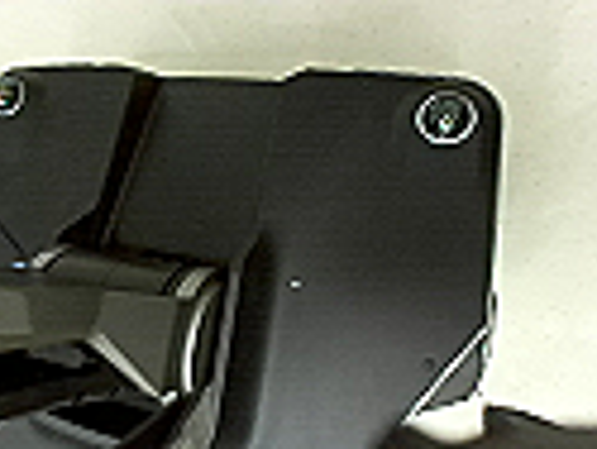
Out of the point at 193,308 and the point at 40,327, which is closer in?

point at 40,327

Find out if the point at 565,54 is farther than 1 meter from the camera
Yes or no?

No

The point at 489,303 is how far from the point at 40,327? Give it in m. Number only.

0.351

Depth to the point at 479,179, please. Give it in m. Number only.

0.414

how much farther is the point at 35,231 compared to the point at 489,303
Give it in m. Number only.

0.101

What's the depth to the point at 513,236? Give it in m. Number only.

0.658

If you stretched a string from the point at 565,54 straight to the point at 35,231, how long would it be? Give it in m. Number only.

0.796

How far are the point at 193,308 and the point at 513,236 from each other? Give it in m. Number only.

0.515

